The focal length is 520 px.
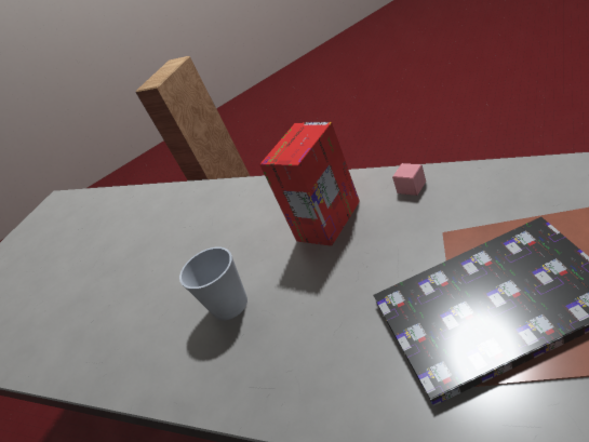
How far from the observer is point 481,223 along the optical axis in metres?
0.724

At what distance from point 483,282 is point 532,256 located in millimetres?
69

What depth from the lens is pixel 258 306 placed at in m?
0.757

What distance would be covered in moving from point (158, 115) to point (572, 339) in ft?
4.848

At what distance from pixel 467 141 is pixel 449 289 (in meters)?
1.416

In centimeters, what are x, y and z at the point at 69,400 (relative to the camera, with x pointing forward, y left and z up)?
(75.0, 31.6, -25.3)

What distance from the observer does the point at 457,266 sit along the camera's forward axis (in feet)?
2.161

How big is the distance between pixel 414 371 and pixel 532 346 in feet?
0.420

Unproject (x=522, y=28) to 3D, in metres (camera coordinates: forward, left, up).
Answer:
(2.444, -1.091, 0.920)

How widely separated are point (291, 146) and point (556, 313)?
40.7cm

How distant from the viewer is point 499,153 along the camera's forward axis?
179.7cm

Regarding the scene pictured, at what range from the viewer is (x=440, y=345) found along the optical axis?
1.908ft

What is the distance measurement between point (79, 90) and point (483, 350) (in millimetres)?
2527

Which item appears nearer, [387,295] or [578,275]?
[578,275]

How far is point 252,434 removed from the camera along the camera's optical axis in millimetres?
602

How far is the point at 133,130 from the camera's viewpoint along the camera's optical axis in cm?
281.2

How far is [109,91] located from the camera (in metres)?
2.676

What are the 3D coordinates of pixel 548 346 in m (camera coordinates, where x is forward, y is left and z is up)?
(0.540, -0.266, -0.131)

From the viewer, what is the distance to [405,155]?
6.538 feet
